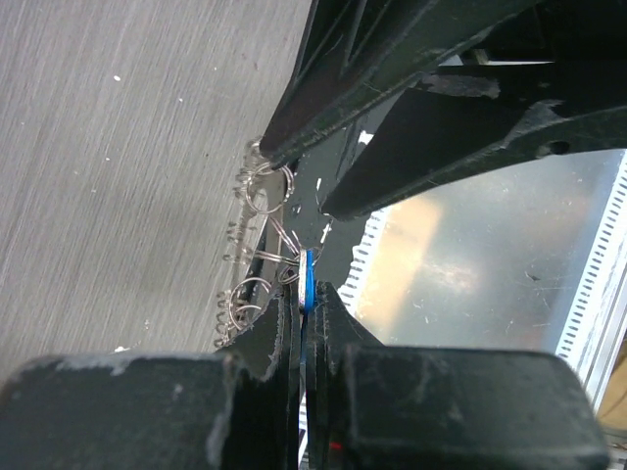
Question: is point (52, 183) more distant from the lens than point (548, 132)
Answer: Yes

Question: I need the depth offset of point (486, 252) relative to point (215, 266), please. (Unit: centimeters)
Answer: 10 centimetres behind.

Question: Quick one: depth of point (519, 95) in centimeters?
Answer: It's roughly 12 centimetres from the lens.

